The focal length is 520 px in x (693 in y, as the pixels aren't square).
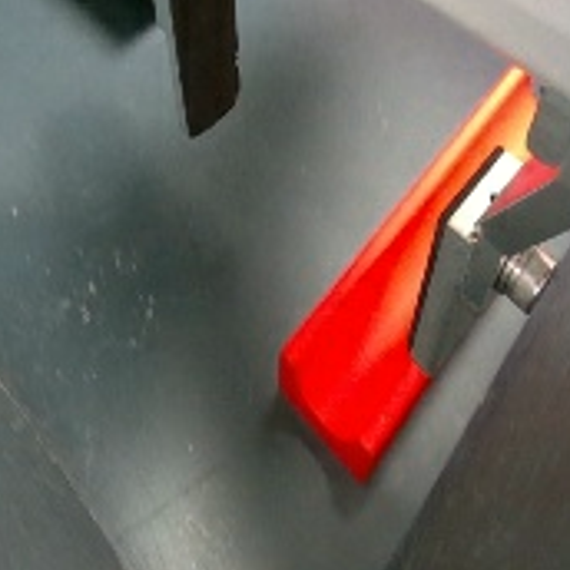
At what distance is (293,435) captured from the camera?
175 mm

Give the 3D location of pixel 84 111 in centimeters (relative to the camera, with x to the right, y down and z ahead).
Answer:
(-9.2, -6.0, 23.9)

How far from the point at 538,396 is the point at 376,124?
0.391 feet

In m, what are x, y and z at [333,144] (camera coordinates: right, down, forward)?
(0.021, -0.047, 0.232)

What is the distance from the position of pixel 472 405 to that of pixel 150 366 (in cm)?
11.5

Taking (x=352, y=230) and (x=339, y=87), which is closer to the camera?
(x=352, y=230)

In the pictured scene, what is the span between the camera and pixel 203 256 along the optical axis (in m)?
0.21

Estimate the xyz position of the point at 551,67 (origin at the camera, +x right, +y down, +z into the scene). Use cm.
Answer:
(3.2, -2.0, 6.3)

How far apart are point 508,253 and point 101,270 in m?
0.15

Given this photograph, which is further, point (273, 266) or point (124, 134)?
point (124, 134)

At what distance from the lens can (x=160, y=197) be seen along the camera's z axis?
21.8cm

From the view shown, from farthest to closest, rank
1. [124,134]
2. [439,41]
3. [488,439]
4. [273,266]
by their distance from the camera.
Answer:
[439,41]
[124,134]
[273,266]
[488,439]

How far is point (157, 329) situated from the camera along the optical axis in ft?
0.63

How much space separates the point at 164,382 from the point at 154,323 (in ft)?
0.06

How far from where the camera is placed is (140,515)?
164 mm

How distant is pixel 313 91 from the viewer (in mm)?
246

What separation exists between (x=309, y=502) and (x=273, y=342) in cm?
4.6

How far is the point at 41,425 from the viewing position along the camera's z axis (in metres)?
0.18

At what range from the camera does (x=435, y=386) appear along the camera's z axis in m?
0.18

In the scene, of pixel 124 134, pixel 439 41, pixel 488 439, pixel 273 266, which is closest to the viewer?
pixel 488 439

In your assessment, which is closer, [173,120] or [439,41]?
[173,120]

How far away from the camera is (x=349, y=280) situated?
17.7 cm
